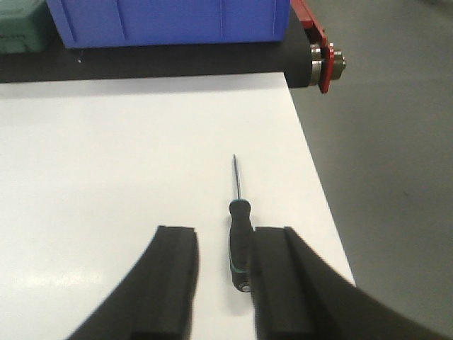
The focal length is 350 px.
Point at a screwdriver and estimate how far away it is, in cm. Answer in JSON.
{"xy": [241, 230], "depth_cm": 35.8}
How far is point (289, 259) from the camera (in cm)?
9.5
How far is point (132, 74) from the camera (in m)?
0.694
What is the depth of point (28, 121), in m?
0.587
